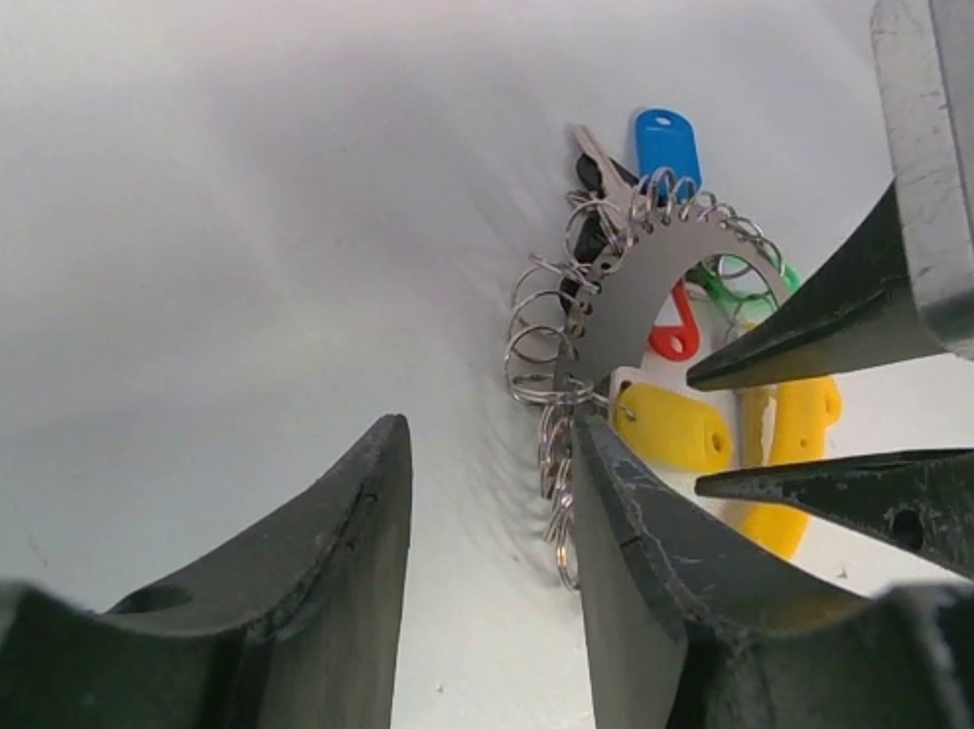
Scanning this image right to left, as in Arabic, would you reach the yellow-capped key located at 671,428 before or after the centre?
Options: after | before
before
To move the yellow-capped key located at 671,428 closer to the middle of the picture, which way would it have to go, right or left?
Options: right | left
left
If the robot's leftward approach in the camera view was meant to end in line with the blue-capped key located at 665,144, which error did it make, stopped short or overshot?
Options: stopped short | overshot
overshot
